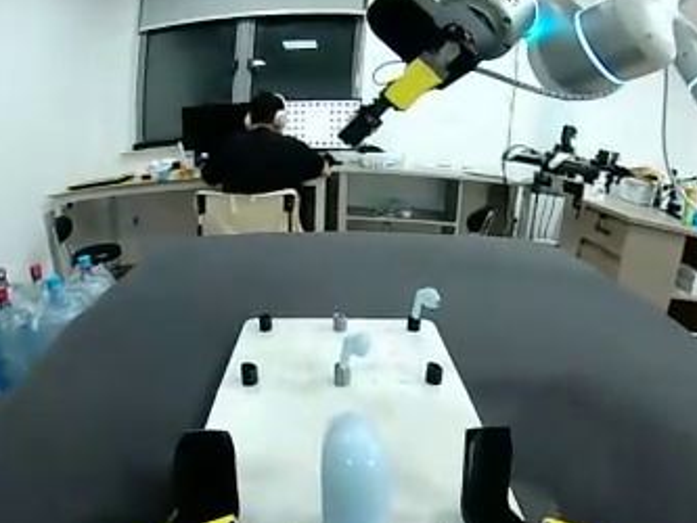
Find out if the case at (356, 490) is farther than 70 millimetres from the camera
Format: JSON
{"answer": true}
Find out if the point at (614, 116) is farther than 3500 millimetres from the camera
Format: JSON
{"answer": false}
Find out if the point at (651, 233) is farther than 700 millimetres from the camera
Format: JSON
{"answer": true}
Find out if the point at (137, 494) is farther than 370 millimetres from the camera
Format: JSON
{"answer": false}
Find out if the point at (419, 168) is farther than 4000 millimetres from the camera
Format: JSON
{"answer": false}
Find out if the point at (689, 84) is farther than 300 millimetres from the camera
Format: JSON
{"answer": true}
